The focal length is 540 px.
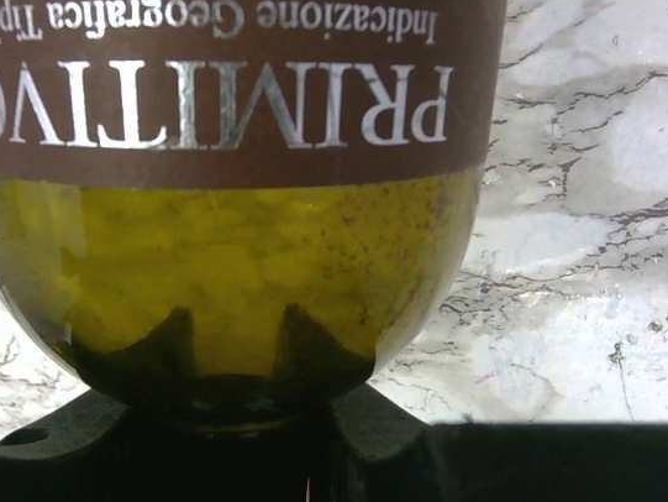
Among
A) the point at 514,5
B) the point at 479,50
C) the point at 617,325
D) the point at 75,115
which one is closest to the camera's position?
the point at 75,115

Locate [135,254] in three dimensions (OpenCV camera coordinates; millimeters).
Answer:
(-25, 0, 66)

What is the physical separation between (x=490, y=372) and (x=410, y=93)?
0.189 meters

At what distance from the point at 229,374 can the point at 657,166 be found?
7.61 inches

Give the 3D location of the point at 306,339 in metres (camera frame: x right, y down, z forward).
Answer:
(-0.004, 0.013, 0.076)

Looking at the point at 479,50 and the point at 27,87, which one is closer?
the point at 27,87

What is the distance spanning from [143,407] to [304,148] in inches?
1.86

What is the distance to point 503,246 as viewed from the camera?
0.733 ft

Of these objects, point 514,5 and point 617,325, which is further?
point 617,325

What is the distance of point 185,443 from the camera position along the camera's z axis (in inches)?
3.61

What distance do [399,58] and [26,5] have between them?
0.149 feet

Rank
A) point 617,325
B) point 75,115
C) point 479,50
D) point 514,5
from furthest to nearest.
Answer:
point 617,325
point 514,5
point 479,50
point 75,115

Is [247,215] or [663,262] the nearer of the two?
[247,215]

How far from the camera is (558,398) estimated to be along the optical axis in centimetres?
23.6

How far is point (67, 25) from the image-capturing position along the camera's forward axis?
0.192 ft

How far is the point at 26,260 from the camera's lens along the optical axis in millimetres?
71

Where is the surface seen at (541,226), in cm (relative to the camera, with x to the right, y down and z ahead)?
(7.9, -0.9, 22.0)

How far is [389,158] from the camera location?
7.2cm

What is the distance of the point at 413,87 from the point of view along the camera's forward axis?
2.83 inches

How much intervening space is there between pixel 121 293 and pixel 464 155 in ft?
0.178

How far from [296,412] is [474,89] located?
5.7cm

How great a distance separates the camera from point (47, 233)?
0.067 m

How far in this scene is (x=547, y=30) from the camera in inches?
7.98
